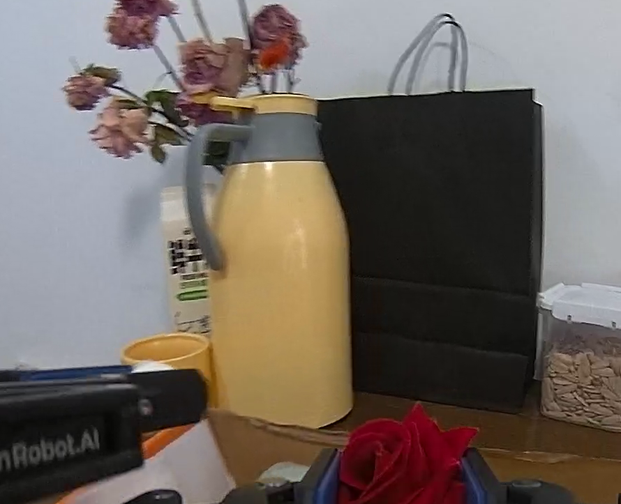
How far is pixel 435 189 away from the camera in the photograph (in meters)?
0.517

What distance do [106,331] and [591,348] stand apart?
0.874 metres

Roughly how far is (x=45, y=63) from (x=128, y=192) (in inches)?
17.25

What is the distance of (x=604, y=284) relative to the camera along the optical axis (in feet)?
1.758

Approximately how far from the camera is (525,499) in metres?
0.086

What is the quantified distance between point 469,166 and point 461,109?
0.196ft

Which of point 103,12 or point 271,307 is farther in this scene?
point 103,12

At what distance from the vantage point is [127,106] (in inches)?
23.13

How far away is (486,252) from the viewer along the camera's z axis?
49.3 cm

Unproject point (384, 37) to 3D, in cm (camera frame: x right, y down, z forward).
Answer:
(8.1, -26.8, 60.2)

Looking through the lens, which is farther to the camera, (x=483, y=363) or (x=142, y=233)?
(x=142, y=233)

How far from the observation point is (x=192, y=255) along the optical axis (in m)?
0.604

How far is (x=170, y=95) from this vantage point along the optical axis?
25.79 inches

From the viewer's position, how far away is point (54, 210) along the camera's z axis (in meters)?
1.027

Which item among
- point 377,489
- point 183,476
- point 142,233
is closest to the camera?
point 377,489

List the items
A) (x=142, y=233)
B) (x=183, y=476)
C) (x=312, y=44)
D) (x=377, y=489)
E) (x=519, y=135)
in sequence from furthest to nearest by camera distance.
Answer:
(x=142, y=233), (x=312, y=44), (x=519, y=135), (x=183, y=476), (x=377, y=489)

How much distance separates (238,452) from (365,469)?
0.267 meters

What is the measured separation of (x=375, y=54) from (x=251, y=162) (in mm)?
247

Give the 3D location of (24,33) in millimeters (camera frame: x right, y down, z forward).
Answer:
(-708, -552, 1046)

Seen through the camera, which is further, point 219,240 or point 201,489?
point 219,240

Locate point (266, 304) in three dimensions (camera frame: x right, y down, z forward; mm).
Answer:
(-40, 46, 468)

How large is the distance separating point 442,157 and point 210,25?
33.7cm

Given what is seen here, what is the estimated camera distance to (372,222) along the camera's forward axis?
0.559 meters
